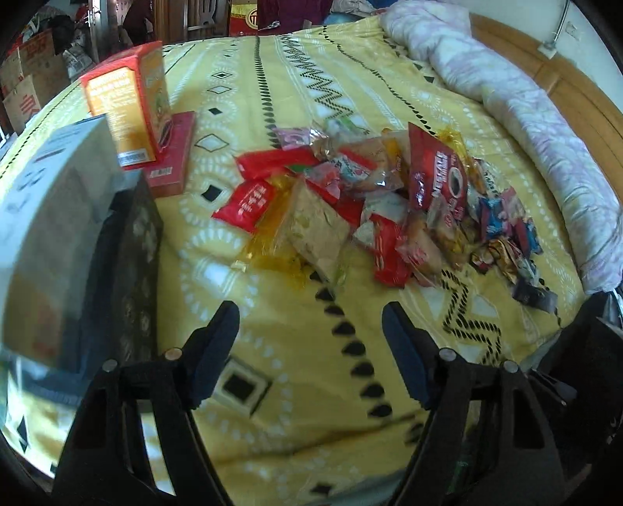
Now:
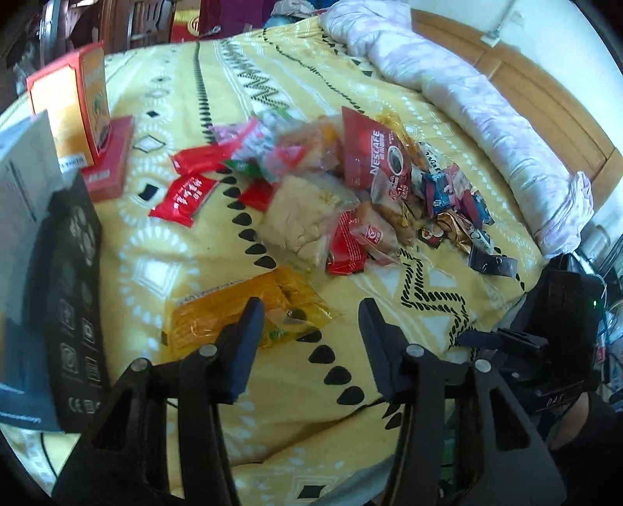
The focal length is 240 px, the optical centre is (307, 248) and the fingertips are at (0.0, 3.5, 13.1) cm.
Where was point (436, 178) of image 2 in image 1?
[492, 203]
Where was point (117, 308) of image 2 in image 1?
[175, 302]
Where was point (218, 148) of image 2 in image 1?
[283, 153]
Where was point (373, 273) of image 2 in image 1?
[422, 295]
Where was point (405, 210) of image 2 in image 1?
[458, 235]
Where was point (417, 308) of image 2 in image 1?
[455, 335]
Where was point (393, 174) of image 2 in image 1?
[452, 196]
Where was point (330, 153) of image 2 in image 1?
[394, 171]
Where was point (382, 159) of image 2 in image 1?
[444, 182]
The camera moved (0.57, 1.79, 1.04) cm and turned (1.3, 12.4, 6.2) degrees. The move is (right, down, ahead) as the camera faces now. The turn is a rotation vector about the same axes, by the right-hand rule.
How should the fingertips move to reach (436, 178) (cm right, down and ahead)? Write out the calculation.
Match in image 1: (492, 203)
Lens distortion: too large to triangulate
Depth by eye ≈ 26.1 cm
Right of the camera ≈ 16.2 cm
Down from the camera ≈ -8.8 cm
Offset = (right, down, depth) − fingertips = (16.2, -8.8, 26.1) − (0.0, 3.5, 13.1) = (16.2, -12.3, 13.0) cm
Is that point where the fingertips would close? no
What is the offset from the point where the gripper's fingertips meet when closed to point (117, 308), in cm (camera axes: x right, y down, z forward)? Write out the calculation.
Match in image 1: (175, 302)
Lens distortion: too large to triangulate
Depth by eye ≈ 13.9 cm
Right of the camera ≈ -14.9 cm
Down from the camera ≈ 4.7 cm
Offset = (right, down, depth) − fingertips = (-14.9, 4.7, 13.9) − (0.0, 3.5, 13.1) = (-14.9, 1.2, 0.8) cm
Is that point where the fingertips would close? no
